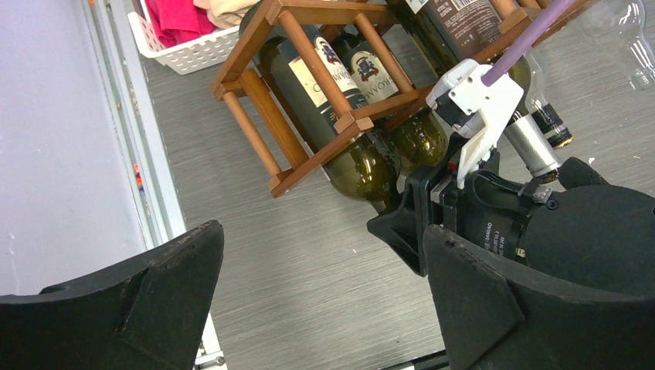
Tell me whether the wine rack @ (237, 82) is left or right of the bottle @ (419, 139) in the image.
left
In the image, is the bottle up or down from the wine rack @ (237, 82)?
down
